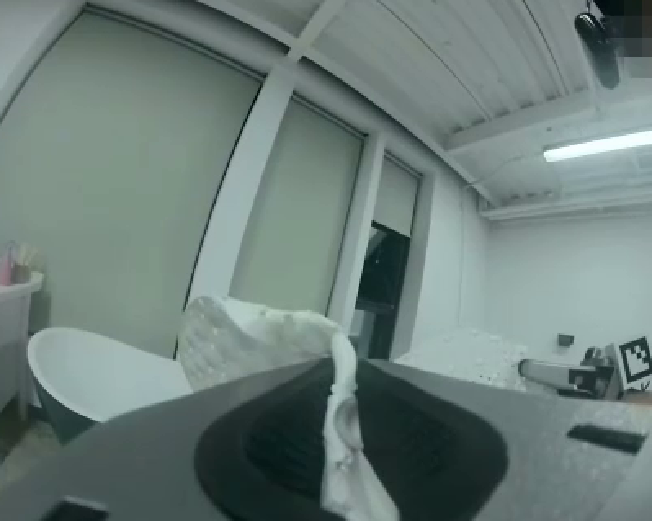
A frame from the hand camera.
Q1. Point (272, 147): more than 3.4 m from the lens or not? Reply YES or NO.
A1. NO

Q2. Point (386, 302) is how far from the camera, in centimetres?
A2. about 226.8 cm

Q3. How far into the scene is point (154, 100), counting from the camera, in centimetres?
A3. about 111.6 cm

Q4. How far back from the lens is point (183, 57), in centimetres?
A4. about 116.4 cm

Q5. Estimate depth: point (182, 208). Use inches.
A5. about 49.8 in

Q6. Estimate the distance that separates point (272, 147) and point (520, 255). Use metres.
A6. about 2.966 m

